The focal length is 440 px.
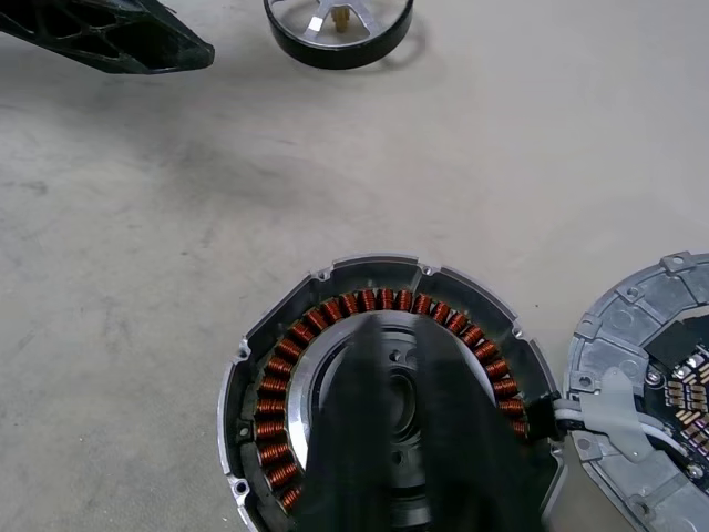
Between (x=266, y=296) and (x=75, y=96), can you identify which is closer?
(x=266, y=296)

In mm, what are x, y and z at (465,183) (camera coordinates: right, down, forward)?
(51, -36, 191)

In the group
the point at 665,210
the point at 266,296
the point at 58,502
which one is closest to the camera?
the point at 58,502

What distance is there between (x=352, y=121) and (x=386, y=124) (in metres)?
0.02

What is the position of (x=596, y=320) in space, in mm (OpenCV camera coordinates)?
(71, 16, 125)

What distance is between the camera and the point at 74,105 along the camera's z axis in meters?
0.20

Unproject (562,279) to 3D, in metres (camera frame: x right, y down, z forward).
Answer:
(0.081, 0.006, 0.166)

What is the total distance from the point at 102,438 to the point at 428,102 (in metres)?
0.20

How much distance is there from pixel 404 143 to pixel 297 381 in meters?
0.13

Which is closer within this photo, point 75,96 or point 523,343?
point 523,343

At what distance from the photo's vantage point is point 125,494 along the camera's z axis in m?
0.11

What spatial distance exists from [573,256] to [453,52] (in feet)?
0.47

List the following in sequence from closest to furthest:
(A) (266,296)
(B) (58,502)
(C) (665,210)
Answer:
(B) (58,502) < (A) (266,296) < (C) (665,210)

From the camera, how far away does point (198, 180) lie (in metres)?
0.18

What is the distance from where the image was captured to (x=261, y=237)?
0.17 m

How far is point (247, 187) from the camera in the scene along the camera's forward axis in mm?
181

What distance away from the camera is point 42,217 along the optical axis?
0.16 metres

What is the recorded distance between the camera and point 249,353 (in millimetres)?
121

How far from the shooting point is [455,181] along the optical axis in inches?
7.54

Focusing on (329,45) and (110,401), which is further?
(329,45)

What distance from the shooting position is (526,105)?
0.23m

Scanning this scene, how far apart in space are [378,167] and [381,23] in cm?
10.1

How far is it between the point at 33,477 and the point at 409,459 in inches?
3.89
